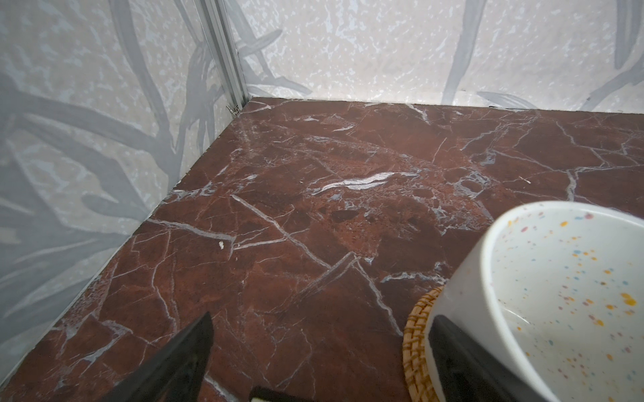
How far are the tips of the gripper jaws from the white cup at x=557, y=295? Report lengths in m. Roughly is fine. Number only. 0.12
